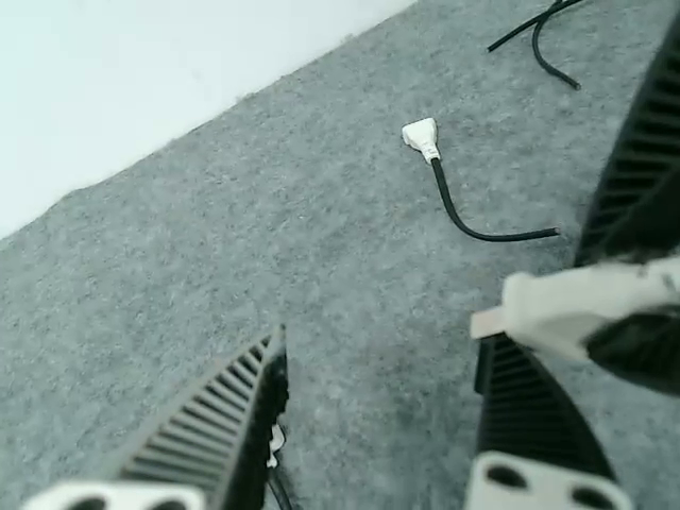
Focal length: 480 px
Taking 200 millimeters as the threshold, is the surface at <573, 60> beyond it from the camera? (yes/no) yes
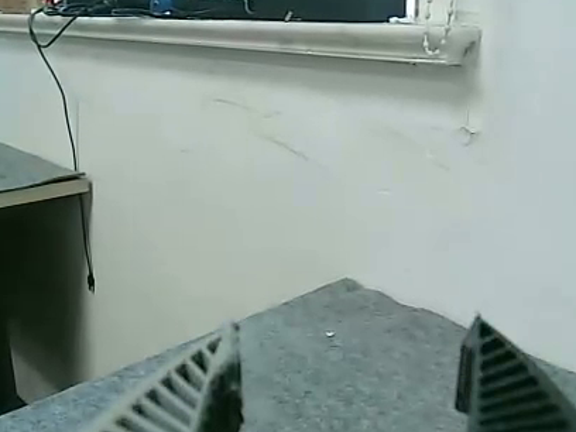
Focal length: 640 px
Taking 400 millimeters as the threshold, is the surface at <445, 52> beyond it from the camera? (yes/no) yes
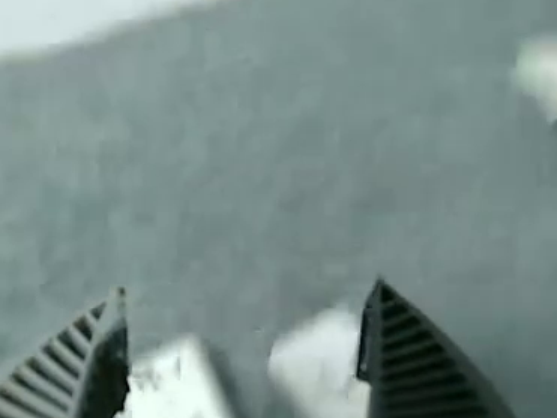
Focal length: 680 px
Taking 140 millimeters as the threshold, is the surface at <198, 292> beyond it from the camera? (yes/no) yes
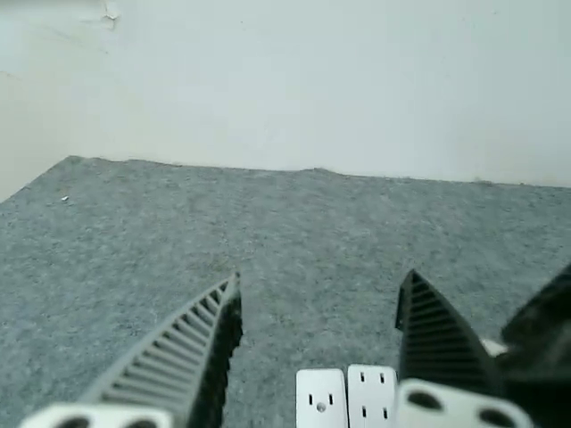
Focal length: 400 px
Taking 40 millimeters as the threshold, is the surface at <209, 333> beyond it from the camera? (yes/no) yes
